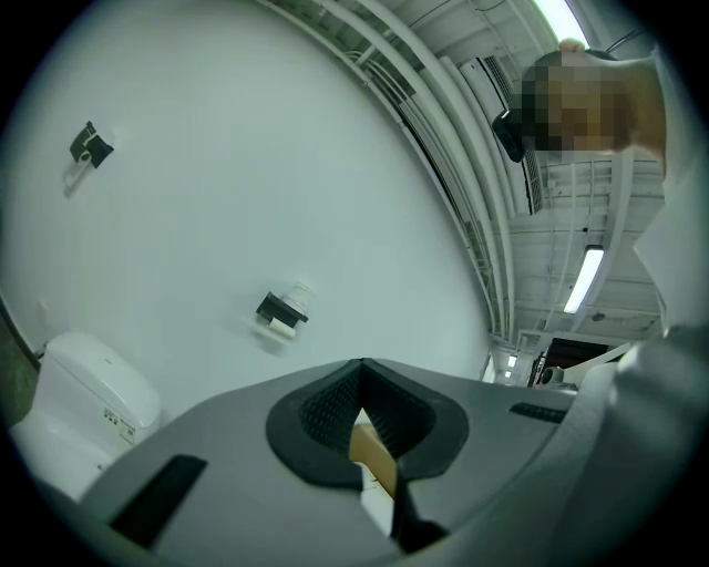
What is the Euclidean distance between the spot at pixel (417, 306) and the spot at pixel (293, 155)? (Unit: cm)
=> 117.7 centimeters
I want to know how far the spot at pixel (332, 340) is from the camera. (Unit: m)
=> 0.793 meters
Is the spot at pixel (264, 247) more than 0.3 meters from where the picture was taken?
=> yep
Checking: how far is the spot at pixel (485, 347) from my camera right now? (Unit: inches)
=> 112.3 inches
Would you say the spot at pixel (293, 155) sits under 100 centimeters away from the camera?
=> yep
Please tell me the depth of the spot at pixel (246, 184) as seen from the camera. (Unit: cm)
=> 52.3 centimeters
